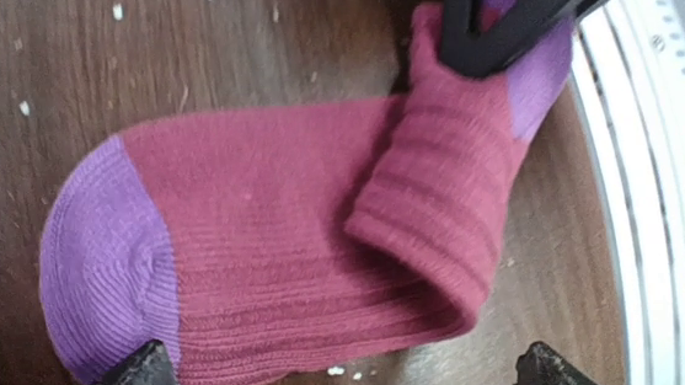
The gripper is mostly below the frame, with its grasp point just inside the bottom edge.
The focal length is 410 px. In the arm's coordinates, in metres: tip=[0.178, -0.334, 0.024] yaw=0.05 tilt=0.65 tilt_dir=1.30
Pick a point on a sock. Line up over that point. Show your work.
Sock: at (277, 242)
Going straight down, the gripper lands at: (334, 356)
Gap right in the picture ≈ -0.016 m
Gap up in the picture ≈ 0.033 m
Picture right, in the arm's axes = (cos(yaw), sin(yaw)) = (cos(0.05), sin(0.05)) = (0.999, 0.050)
Picture up, in the arm's axes = (-sin(yaw), cos(yaw)) = (-0.050, 0.999)
Move = gap right × picture right + gap up × picture up = -0.016 × (0.999, 0.050) + 0.033 × (-0.050, 0.999) = (-0.018, 0.032) m
Target = tip + move = (0.178, -0.334) + (-0.018, 0.032) = (0.160, -0.302) m
Distance to move = √((-0.018)² + 0.032²) = 0.037 m
Lined up before the move (within 0.02 m)? 0.037 ≥ 0.02, so no
